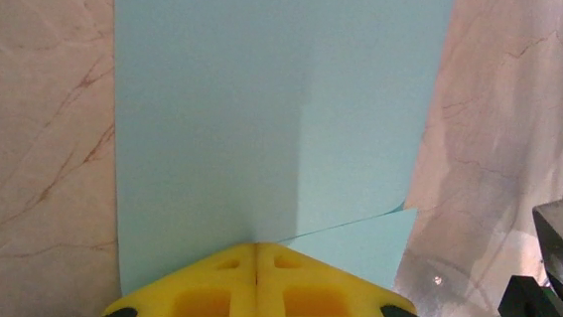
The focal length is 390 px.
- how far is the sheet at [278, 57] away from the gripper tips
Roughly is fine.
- 5 cm.
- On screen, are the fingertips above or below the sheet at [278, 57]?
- Below.
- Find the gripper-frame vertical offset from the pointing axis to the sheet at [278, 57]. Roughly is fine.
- Up 5 cm.
